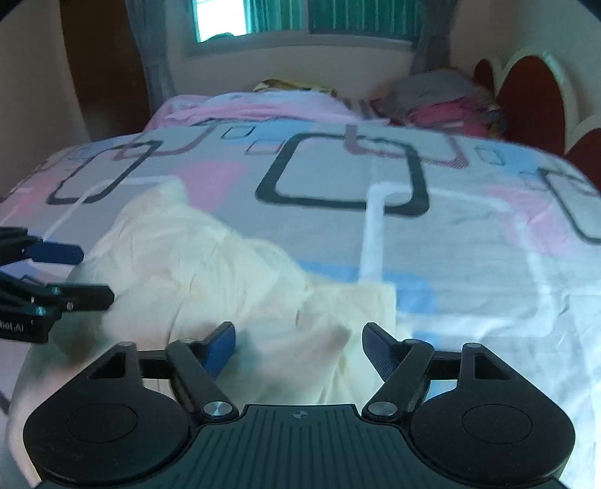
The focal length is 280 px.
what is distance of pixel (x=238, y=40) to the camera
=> About 1402 millimetres.
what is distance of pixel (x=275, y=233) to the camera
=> About 336 millimetres.
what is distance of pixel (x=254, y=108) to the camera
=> About 735 millimetres.
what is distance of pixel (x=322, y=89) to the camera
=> About 1467 millimetres.
